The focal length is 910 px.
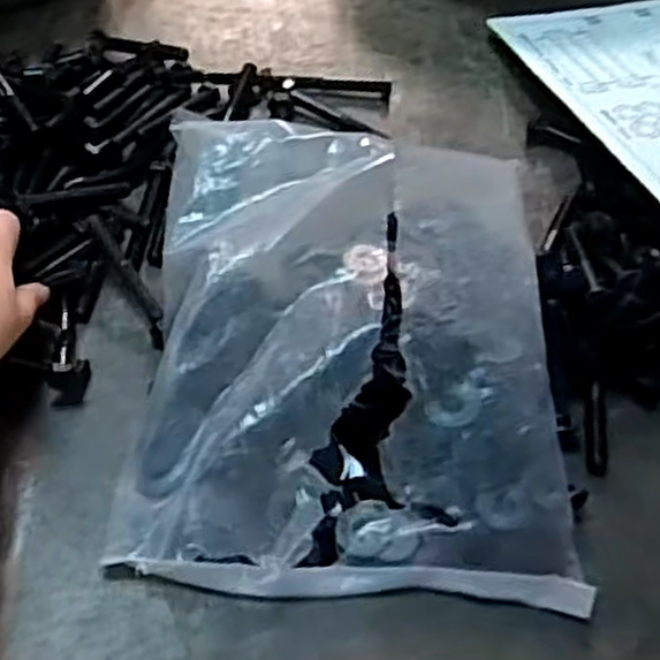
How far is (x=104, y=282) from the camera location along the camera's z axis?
52.0cm

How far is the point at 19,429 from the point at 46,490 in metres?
0.04

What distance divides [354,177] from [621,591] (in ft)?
0.78

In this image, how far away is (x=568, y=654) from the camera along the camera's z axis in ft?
1.45

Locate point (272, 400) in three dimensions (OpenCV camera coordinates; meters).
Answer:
(-0.030, 0.033, 0.439)

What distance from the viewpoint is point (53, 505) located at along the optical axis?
1.449ft

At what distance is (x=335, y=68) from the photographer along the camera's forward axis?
2.114ft

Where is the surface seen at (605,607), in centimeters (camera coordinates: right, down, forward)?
(12.1, 12.6, 45.2)

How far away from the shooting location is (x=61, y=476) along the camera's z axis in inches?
17.74

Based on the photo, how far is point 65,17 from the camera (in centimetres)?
64.2

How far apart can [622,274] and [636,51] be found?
0.22 meters

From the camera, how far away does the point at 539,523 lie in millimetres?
450

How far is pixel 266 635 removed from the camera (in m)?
0.42

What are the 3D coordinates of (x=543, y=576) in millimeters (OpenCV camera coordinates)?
(93, 112, 447)

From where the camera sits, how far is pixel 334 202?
0.48m
